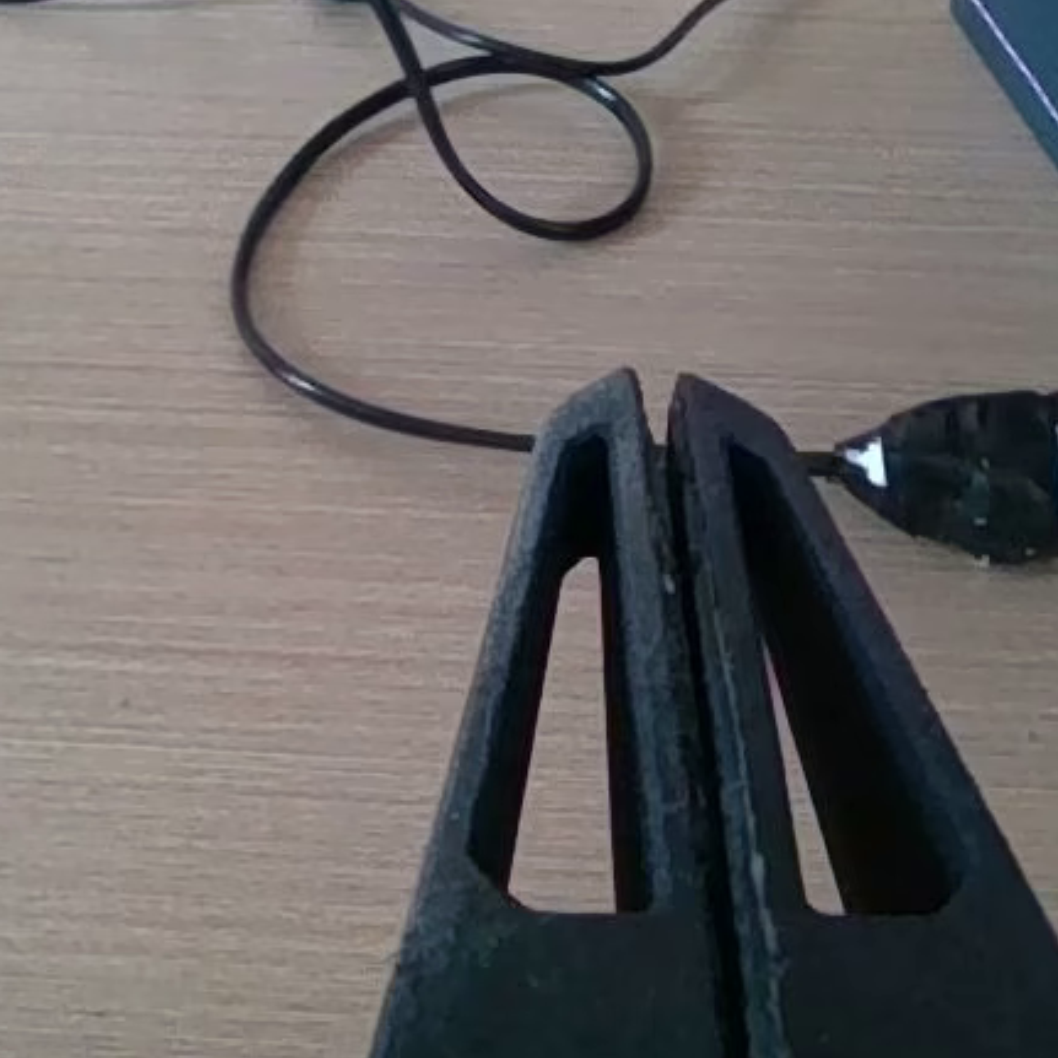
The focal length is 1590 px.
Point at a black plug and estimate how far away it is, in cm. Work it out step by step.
Location: (997, 472)
Edges: (941, 398), (955, 550)
Size in pixels = √((955 − 941)² + (550 − 398)²) = 153 px
Real size ≈ 2.8 cm
Distance = focal length × real size ÷ size in pixels = 1590 × 2.8 ÷ 153 = 29.1 cm
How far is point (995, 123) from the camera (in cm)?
39.5
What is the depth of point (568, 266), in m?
0.355
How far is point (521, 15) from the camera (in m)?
0.423
